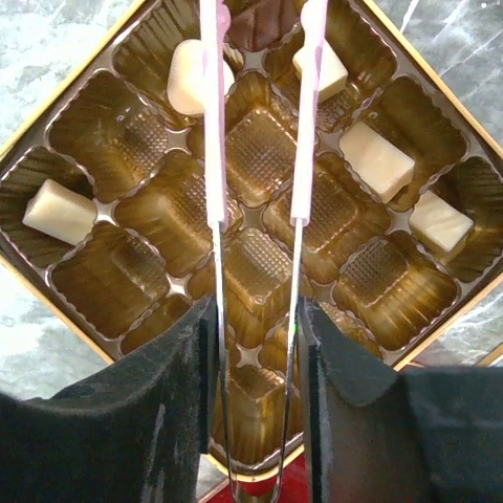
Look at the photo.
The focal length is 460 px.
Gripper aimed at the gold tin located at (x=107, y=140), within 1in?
no
